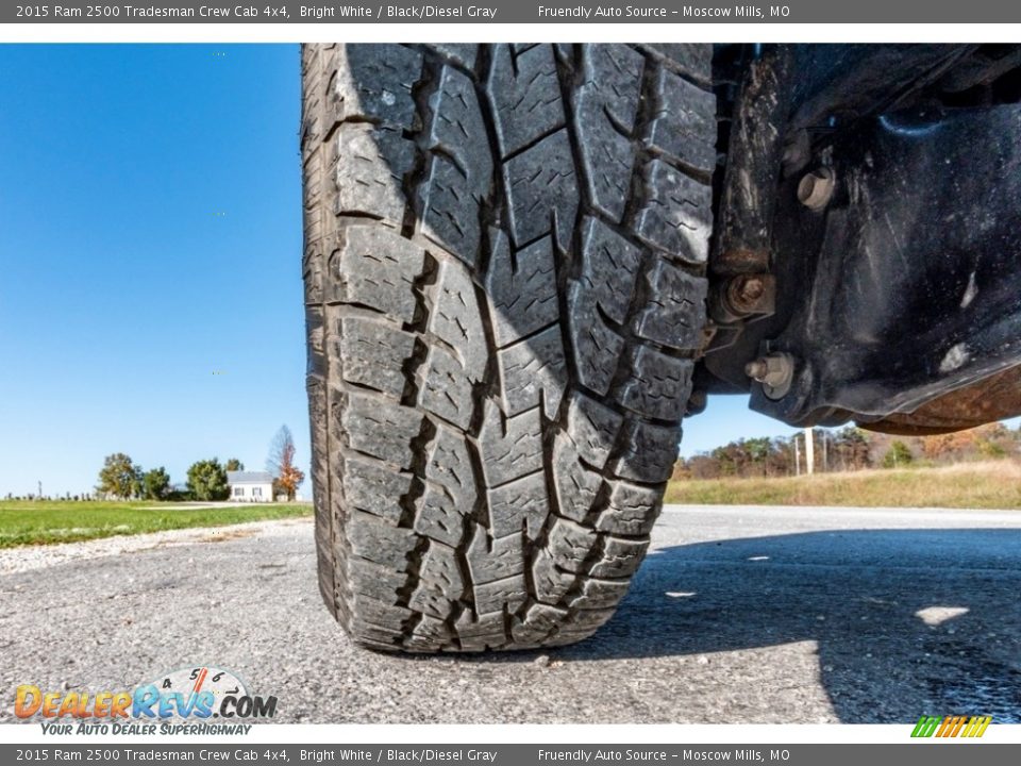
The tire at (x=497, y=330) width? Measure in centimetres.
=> 27.3 centimetres
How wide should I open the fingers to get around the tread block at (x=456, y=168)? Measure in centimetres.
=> 3.9 centimetres
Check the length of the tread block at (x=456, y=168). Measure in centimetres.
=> 12.1 centimetres
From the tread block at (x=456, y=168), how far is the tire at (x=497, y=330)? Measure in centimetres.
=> 11.0 centimetres
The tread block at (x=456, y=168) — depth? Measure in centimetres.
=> 50.0 centimetres
